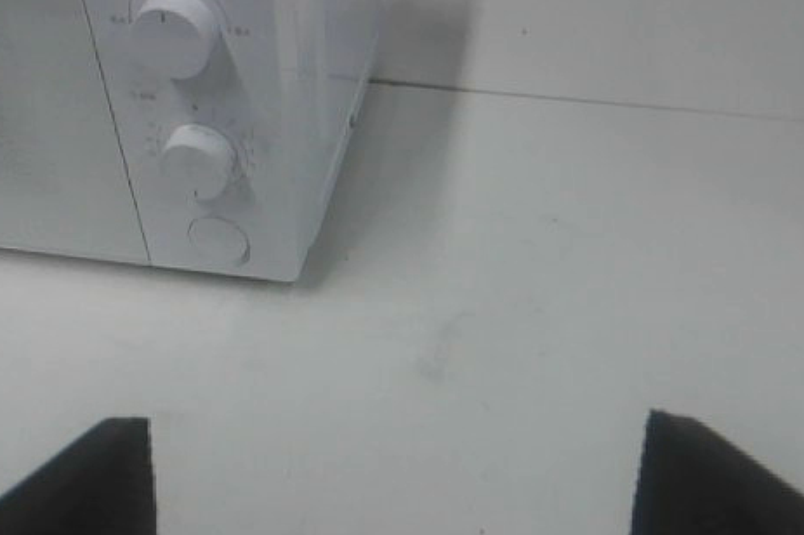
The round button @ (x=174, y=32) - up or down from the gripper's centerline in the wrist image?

Up

